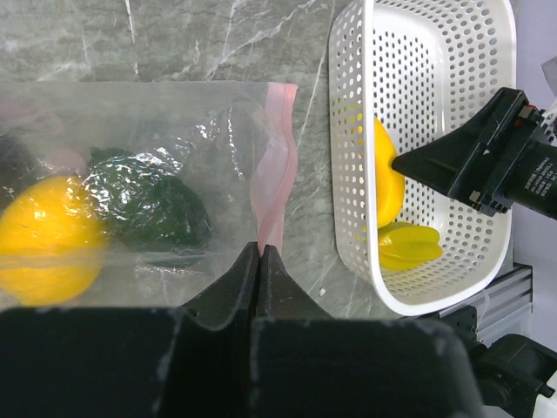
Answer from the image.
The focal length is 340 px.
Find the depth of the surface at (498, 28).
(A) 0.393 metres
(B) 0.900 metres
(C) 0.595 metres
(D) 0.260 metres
(A)
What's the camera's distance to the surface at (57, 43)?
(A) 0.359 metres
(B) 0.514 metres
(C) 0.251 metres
(C)
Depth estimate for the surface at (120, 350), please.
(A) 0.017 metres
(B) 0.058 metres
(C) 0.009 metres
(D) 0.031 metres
(D)
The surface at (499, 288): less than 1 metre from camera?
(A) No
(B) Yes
(B)
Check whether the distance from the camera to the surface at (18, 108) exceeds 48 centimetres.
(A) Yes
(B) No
(B)
